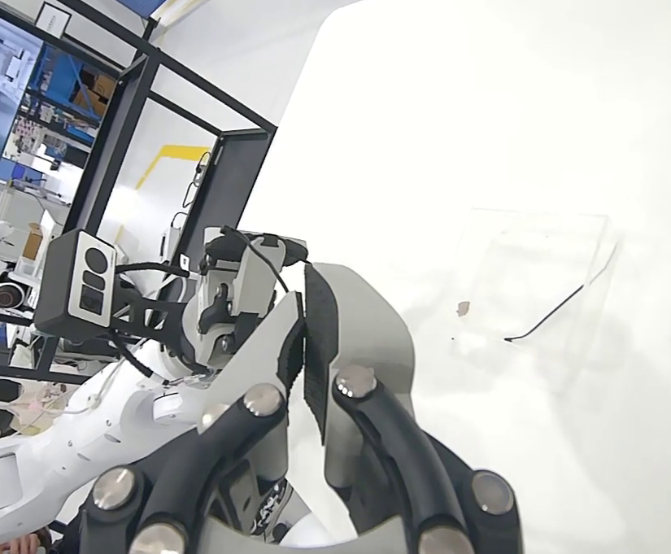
The depth of the spot at pixel column 29, row 69 is 3.88 m.
The distance from the camera to the spot at pixel column 154, row 113 comes out to 3.87 m.
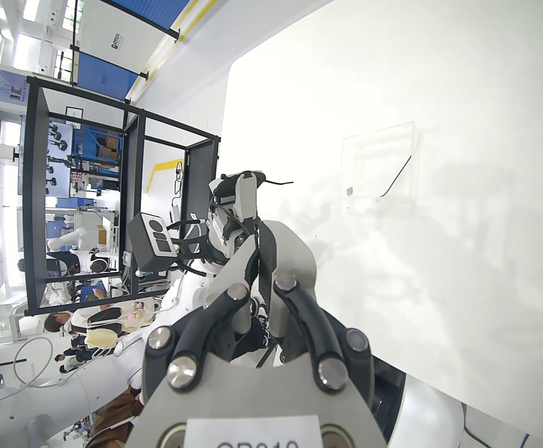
The depth of the spot at pixel column 208, row 72 is 2.33 m.
The distance from the camera to the white table at column 423, row 63 comes out to 0.26 m.
